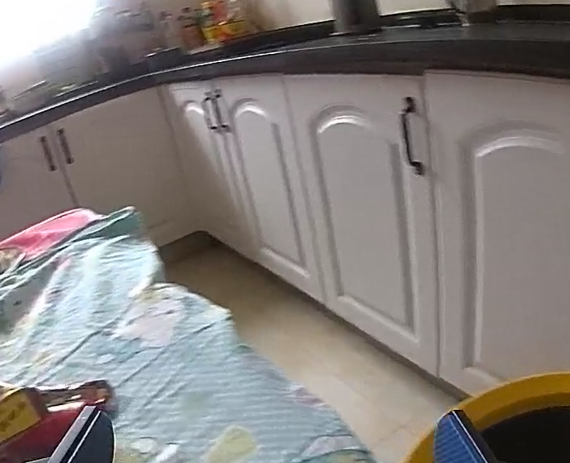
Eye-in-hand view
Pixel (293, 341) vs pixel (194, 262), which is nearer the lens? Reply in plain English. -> In the depth comparison of pixel (293, 341) and pixel (194, 262), the closer one is pixel (293, 341).
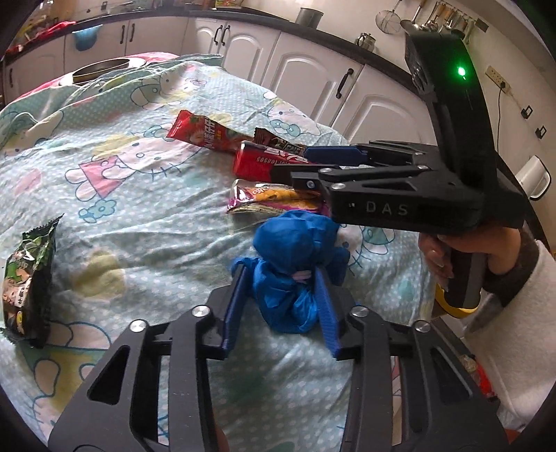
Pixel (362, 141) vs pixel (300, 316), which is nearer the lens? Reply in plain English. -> In the depth comparison of pixel (362, 141) and pixel (300, 316), the closer one is pixel (300, 316).
